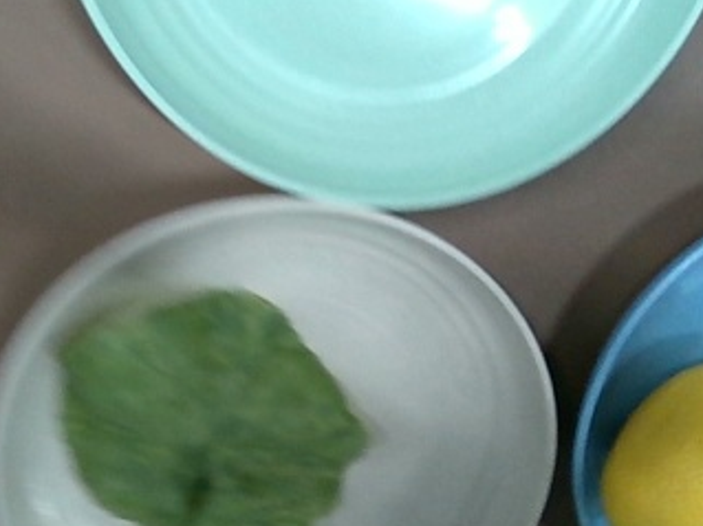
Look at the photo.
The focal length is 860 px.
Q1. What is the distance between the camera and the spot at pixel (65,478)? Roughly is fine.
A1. about 30 cm

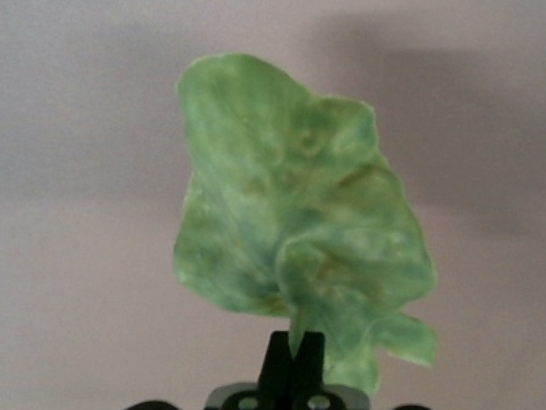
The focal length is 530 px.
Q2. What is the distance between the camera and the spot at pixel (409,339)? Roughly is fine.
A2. about 18 cm

